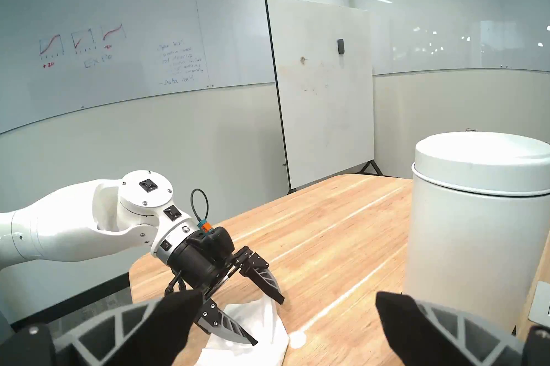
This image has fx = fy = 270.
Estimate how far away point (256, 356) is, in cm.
37.7
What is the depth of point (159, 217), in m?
0.371
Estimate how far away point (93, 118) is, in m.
1.486
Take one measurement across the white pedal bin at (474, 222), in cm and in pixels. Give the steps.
Physical span ≈ 15.5 cm
Opposite edges: (411, 209), (546, 242)
Apparent span = √((546 - 411)² + (242 - 209)²) = 139 px
